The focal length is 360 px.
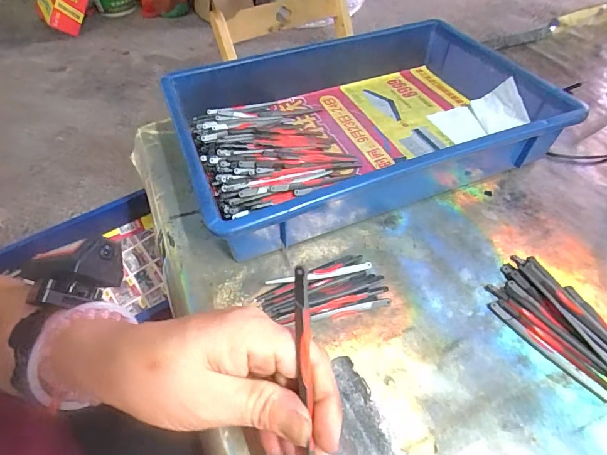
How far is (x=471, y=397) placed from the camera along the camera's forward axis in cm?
28.2

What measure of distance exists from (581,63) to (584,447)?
636 millimetres

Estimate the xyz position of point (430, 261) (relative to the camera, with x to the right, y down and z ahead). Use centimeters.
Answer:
(12.7, 3.4, 36.6)

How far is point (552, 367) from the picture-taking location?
11.59 inches

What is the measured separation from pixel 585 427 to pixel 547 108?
1.149 ft

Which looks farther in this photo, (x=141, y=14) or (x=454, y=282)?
(x=141, y=14)

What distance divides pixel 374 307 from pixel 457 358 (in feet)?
0.257

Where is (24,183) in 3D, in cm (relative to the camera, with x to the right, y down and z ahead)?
(-97.0, -15.3, 127.0)

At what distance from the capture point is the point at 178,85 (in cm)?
49.4

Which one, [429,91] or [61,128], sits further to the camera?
[61,128]

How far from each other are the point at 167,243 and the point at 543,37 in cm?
75.8

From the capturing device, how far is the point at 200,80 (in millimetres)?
502

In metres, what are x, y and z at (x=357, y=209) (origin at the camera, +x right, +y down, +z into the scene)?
(0.059, -0.020, 0.399)

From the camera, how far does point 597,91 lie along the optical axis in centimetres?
55.8

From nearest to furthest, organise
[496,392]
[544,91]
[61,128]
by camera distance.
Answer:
1. [496,392]
2. [544,91]
3. [61,128]

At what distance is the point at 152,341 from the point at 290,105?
0.440 metres

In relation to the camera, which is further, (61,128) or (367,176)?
(61,128)

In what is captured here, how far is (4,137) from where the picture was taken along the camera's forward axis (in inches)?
60.78

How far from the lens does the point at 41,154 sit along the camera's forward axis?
140.5 cm

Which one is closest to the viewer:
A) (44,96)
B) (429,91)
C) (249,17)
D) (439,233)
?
(439,233)

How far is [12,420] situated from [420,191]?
0.397m

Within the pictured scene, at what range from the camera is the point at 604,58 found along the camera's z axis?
24.93 inches

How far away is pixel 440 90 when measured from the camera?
0.559 metres
